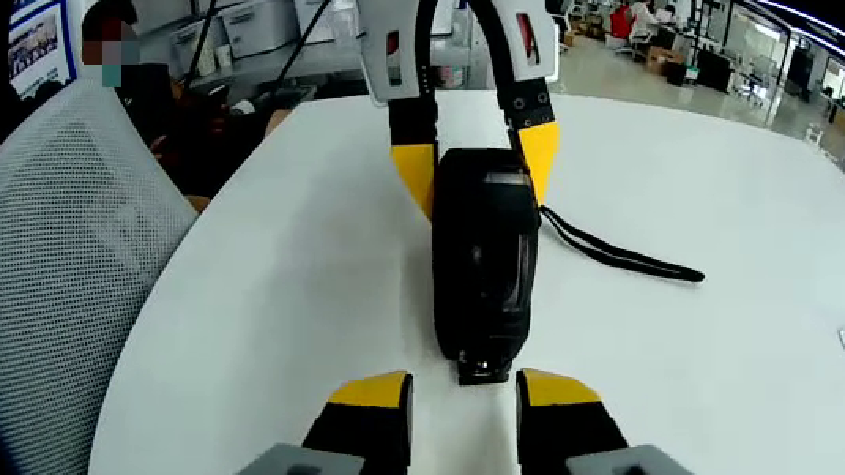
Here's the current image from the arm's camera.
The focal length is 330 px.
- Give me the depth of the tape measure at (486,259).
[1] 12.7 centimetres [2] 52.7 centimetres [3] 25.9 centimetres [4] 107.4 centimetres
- [1]
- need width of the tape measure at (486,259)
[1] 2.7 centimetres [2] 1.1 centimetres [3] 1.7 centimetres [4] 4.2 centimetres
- [4]
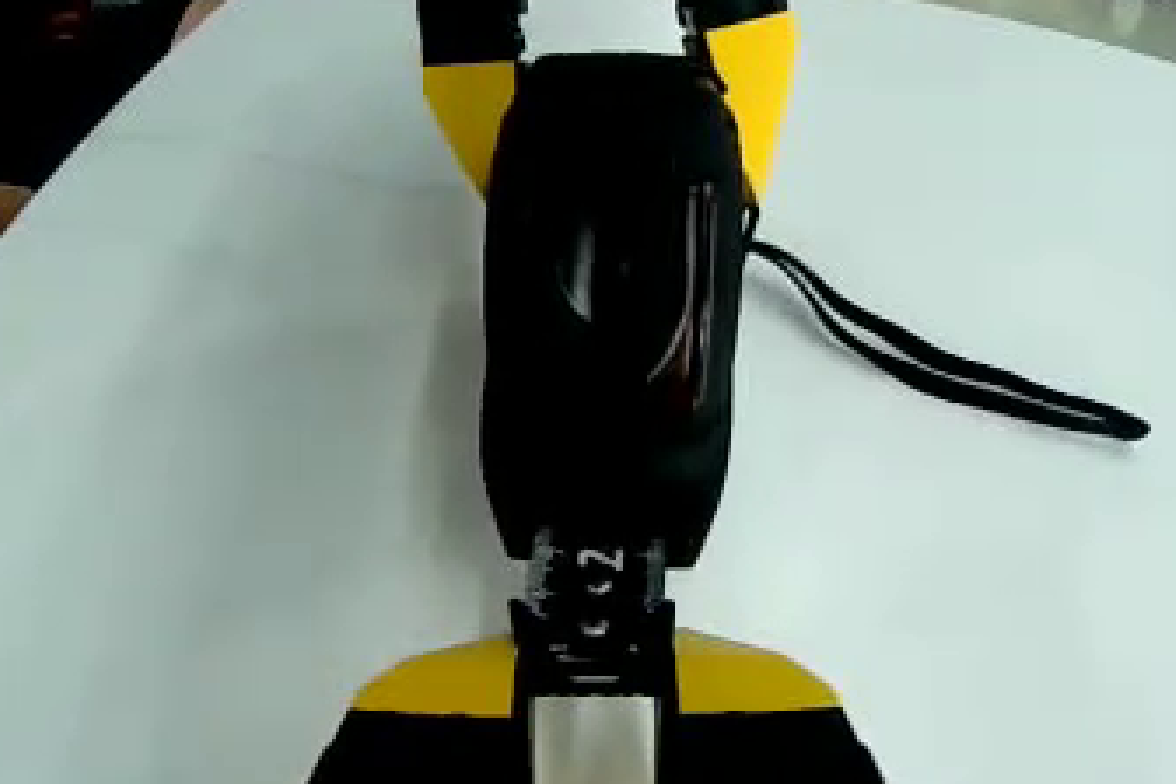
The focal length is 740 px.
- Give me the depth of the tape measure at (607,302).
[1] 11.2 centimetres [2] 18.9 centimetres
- [1]
